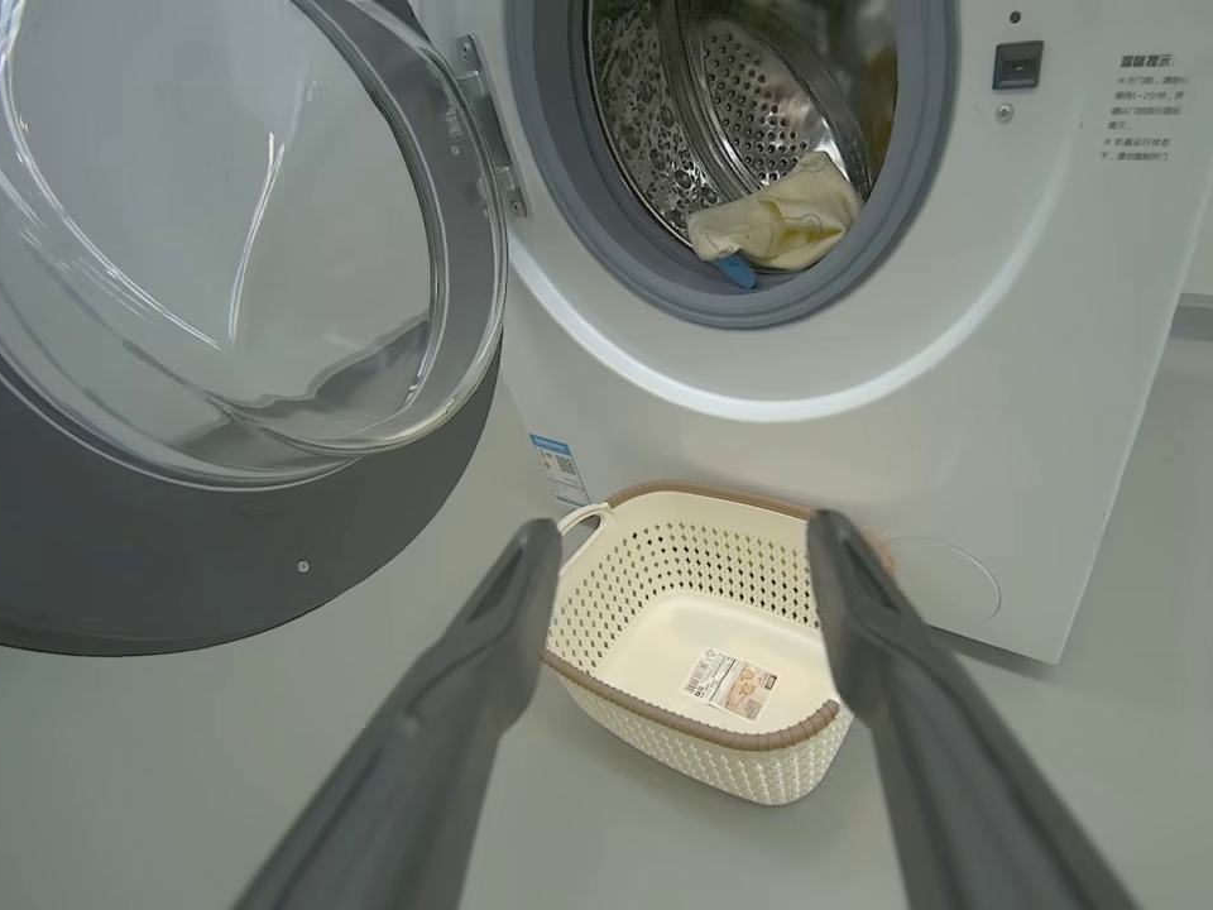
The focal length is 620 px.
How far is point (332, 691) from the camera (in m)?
0.642
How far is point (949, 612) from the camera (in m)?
0.512
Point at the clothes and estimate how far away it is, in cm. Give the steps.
Location: (784, 221)
Edge pixels: (710, 261), (853, 188)
Apparent size = √((853 - 710)² + (261 - 188)²) = 161 px
Real size ≈ 12.0 cm
Depth = focal length × real size / apparent size = 620 × 12.0 / 161 = 46.2 cm
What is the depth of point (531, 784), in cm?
51.3
